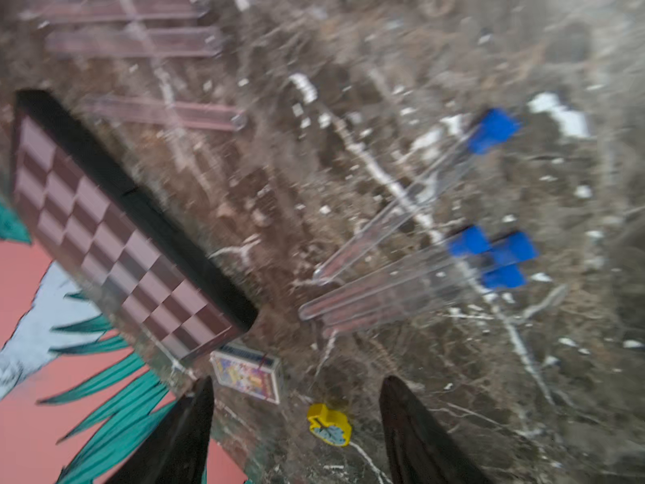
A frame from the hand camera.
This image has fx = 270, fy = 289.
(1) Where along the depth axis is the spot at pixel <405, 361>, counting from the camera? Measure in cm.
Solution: 26.2 centimetres
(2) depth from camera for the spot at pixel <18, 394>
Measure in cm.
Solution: 33.5 centimetres
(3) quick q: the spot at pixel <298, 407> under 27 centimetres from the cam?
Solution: No
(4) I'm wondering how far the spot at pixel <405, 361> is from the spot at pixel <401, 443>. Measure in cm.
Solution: 18.9 centimetres
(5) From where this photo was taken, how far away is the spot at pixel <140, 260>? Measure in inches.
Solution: 10.1 inches
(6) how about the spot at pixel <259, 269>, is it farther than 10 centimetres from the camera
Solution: Yes
